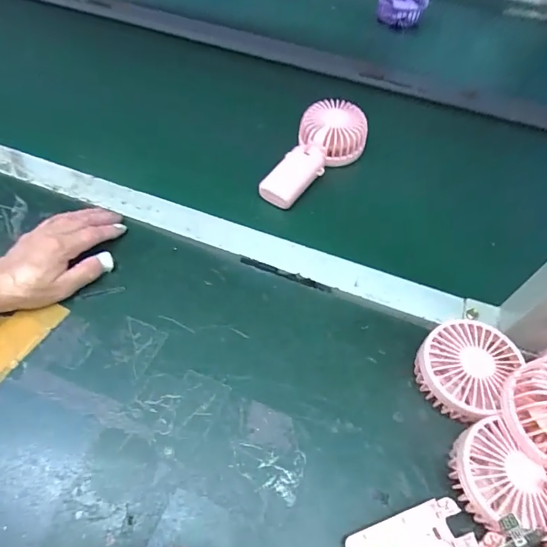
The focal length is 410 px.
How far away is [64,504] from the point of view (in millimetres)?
299

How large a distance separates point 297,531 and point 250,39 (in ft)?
2.481

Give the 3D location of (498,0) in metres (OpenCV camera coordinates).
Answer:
(0.460, -0.555, 0.912)

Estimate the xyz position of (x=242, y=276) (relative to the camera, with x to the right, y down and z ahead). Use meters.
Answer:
(-0.035, 0.005, 0.445)

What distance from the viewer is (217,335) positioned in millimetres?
399

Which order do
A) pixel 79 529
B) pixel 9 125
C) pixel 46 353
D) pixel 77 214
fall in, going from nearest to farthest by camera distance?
pixel 79 529, pixel 46 353, pixel 77 214, pixel 9 125

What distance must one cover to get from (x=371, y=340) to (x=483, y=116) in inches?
18.07

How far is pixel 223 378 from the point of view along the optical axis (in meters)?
0.372

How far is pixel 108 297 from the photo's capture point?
0.420 m

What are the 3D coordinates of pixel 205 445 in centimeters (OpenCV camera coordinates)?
(-5.8, 14.8, 33.4)

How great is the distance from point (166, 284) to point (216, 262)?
6.0 cm

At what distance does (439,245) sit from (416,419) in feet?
1.298

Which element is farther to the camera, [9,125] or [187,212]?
[9,125]

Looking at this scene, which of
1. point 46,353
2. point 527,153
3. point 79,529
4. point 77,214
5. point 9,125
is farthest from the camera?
point 9,125

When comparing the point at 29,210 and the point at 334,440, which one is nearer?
the point at 334,440

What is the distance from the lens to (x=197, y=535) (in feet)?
0.965

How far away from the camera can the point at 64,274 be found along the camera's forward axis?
0.400m

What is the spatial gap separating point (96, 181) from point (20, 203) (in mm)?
92

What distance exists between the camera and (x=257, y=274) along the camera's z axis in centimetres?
44.5

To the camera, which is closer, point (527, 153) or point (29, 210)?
point (29, 210)

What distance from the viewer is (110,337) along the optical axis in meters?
0.391

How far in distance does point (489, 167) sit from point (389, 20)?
1.226 feet

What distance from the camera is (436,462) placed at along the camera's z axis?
1.111 feet
